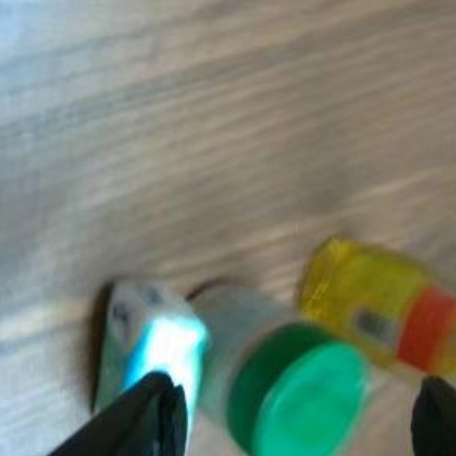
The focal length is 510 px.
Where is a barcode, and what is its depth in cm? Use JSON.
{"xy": [376, 326], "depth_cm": 27.7}
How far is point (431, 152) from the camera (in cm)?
37.6
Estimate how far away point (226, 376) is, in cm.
21.8
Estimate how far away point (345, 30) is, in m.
0.292
